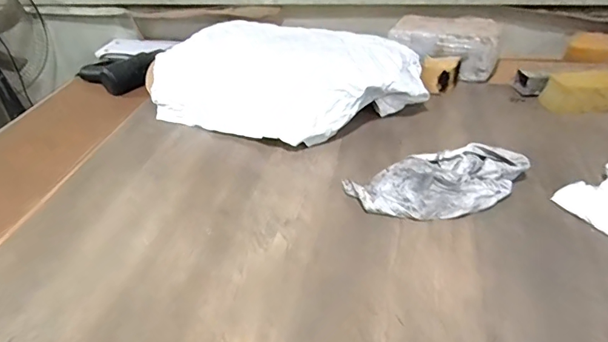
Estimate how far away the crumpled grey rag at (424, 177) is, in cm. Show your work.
Edge pixels: (349, 195), (529, 160)
Real size ≈ 28.8 cm
Apparent size = √((529 − 349)² + (195 − 160)²) = 183 px
Focal length ≈ 440 px
Depth = focal length × real size / apparent size = 440 × 28.8 / 183 = 69.2 cm
